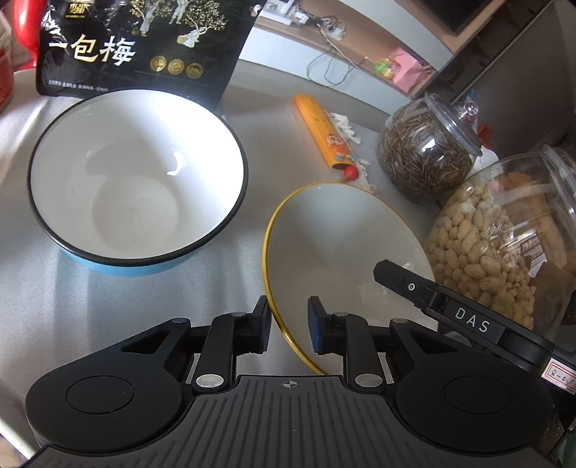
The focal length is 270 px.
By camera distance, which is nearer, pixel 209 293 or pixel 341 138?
pixel 209 293

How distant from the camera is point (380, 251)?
21.7 cm

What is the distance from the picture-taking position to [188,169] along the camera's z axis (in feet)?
0.633

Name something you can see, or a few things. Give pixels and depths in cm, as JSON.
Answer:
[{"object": "black snack bag", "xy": [140, 47], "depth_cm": 18.6}, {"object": "orange packet", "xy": [324, 133], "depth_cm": 35.0}]

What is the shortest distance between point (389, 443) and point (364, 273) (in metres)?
0.186

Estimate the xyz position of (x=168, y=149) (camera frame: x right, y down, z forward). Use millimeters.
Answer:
(-93, -68, 186)

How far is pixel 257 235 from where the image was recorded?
0.765ft

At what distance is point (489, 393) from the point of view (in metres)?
0.045

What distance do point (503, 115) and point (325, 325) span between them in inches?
147.65

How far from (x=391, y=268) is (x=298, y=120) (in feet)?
0.899

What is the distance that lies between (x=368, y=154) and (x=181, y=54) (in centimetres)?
31.5

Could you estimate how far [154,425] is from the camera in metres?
0.041

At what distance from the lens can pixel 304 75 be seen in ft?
4.735

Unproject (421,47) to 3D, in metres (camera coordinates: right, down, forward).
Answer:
(0.900, -1.282, 1.318)

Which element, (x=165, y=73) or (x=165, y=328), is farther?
(x=165, y=73)

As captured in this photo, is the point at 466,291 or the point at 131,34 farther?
the point at 466,291

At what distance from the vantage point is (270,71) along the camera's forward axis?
4.403 ft

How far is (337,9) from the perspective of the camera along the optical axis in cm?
127.4
